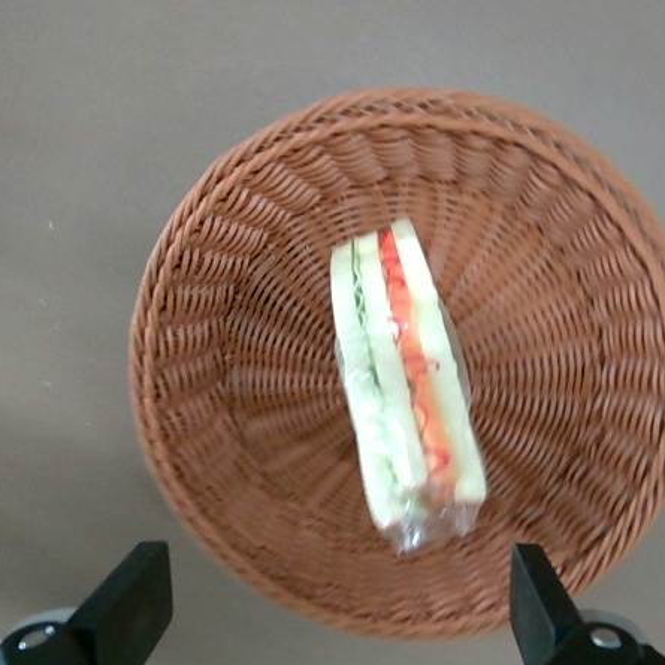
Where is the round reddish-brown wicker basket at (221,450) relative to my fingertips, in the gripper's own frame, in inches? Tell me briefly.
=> Shift 3.4 in left, 1.1 in down and 7.1 in forward.
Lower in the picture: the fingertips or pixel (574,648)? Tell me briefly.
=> Pixel (574,648) is lower in the picture.
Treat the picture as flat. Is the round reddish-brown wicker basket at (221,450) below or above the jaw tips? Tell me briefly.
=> The round reddish-brown wicker basket at (221,450) appears above the jaw tips in the picture.
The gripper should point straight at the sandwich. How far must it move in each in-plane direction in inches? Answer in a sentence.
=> To face the sandwich head-on, the hand should translate 0.7 in right and 1.1 in up.
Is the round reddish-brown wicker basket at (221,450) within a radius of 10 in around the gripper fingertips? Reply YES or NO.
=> YES.
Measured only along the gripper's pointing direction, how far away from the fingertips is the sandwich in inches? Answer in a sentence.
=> The forward distance from the fingertips along the gripper's axis to the sandwich is 3.5 in.
